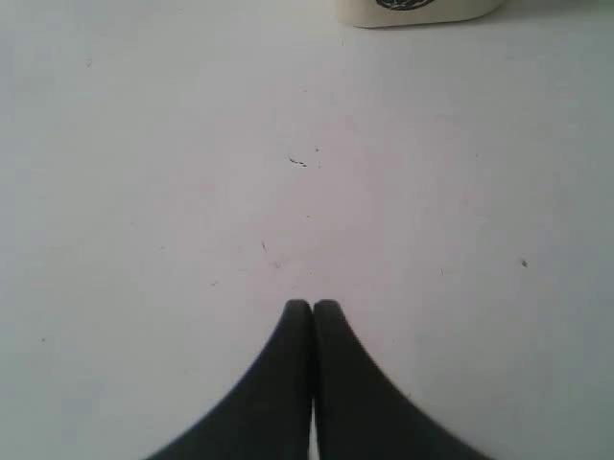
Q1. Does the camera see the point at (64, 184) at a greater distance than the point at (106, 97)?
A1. nope

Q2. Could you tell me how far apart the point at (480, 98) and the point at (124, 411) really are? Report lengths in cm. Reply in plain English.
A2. Best guess: 28.6 cm.

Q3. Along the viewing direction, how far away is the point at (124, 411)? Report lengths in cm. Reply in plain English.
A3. Roughly 21.7 cm.

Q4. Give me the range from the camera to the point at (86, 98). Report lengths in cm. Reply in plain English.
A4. Roughly 39.7 cm.

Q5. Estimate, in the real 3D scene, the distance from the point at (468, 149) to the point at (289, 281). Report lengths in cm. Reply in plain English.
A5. I'd say 14.2 cm.

